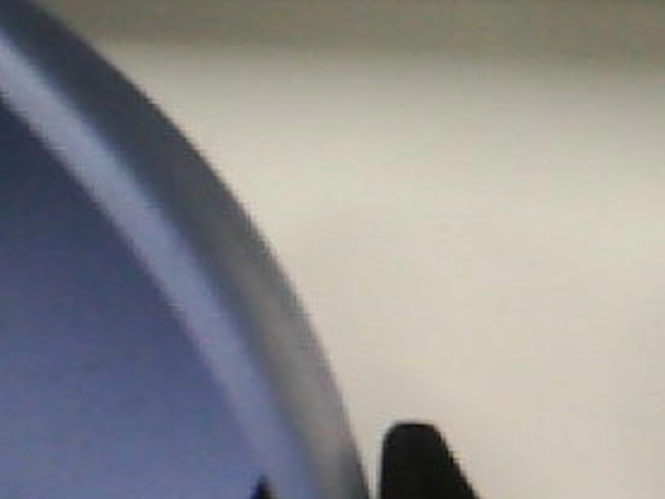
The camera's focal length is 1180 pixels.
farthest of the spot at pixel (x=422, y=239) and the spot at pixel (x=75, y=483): the spot at pixel (x=422, y=239)
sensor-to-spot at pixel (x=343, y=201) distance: 36.7 cm
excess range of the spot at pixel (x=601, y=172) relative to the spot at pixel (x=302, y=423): 22.2 cm
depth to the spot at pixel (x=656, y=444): 33.5 cm
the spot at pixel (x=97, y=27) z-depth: 39.9 cm
